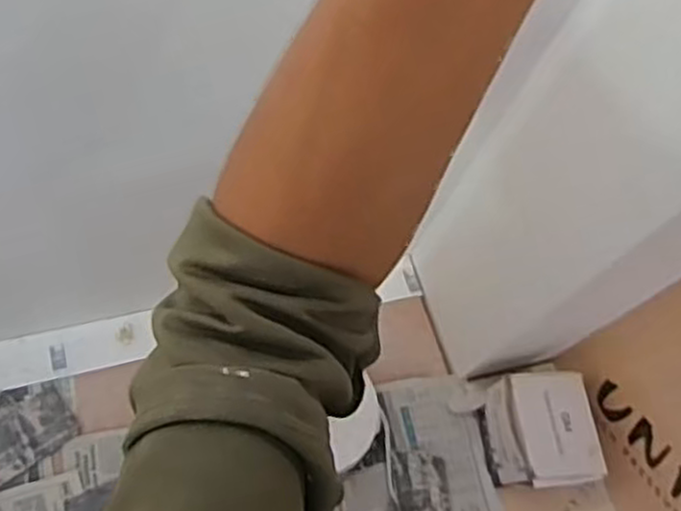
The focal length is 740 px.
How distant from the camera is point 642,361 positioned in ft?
3.379

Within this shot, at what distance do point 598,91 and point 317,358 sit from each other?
47.8cm

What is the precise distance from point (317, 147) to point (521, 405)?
30.36 inches

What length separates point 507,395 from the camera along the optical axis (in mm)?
961

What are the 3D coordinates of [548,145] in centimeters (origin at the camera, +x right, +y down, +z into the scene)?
(19.3, -10.7, 74.2)

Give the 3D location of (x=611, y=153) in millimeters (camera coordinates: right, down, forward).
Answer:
(223, -88, 664)

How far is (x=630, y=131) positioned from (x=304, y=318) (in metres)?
0.460

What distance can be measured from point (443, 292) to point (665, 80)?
52.1 cm

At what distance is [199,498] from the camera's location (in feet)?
0.742

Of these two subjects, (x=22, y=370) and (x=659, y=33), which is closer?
(x=659, y=33)

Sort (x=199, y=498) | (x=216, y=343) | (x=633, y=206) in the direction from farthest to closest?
(x=633, y=206) > (x=216, y=343) > (x=199, y=498)

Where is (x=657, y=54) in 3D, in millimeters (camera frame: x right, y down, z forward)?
(228, -150, 579)

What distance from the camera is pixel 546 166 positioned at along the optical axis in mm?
758

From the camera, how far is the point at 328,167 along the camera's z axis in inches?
9.55

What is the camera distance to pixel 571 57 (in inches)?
26.17

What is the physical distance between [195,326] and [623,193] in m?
0.505

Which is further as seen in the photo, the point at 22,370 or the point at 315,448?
the point at 22,370

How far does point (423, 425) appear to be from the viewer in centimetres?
102.9

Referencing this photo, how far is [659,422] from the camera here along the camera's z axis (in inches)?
40.32

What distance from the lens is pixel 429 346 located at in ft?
3.573

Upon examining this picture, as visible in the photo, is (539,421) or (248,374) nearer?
(248,374)

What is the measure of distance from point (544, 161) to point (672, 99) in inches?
7.30

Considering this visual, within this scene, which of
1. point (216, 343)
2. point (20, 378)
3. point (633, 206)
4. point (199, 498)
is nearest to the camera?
point (199, 498)
